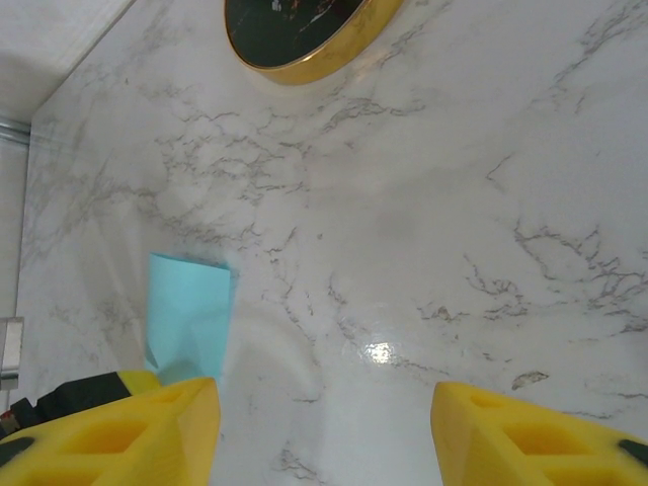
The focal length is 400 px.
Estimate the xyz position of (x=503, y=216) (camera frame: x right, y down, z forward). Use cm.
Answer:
(7.7, -1.3, 17.1)

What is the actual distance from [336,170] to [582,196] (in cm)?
12.4

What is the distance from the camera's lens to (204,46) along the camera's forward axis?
33.7 cm

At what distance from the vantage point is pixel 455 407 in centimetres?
7.8

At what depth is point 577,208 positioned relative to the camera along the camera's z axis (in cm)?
15.3

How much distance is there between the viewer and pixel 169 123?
1.178 ft

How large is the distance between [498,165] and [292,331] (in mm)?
145

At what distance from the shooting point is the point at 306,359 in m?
0.230

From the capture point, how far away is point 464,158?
0.184 metres

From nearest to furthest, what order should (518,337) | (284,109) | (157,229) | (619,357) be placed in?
(619,357) → (518,337) → (284,109) → (157,229)

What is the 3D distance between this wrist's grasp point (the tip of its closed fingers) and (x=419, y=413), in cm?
10.9

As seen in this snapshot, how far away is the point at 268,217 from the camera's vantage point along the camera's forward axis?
0.263 meters

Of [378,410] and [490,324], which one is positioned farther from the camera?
[378,410]

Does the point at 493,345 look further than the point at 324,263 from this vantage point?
No

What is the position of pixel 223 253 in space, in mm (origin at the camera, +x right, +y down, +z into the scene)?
(-73, 5, 289)

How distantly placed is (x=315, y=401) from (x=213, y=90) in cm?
24.9

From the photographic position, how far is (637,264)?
14.0 centimetres

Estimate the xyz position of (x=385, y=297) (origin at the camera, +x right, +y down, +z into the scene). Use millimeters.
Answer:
(31, 26, 202)

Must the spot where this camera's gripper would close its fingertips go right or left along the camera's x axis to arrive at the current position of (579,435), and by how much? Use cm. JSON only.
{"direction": "right", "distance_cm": 4.2}

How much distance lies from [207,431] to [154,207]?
1.021 feet

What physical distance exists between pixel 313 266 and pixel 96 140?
373 mm

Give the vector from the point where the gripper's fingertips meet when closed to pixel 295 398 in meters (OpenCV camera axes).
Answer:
(-0.017, 0.053, 0.139)

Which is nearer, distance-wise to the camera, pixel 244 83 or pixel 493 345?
pixel 493 345

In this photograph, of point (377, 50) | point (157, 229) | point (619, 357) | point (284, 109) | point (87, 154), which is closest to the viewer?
point (619, 357)

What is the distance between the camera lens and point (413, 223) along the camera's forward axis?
0.646 ft

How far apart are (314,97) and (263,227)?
0.089 m

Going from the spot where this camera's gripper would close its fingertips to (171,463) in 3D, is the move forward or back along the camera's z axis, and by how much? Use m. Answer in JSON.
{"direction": "back", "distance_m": 0.025}
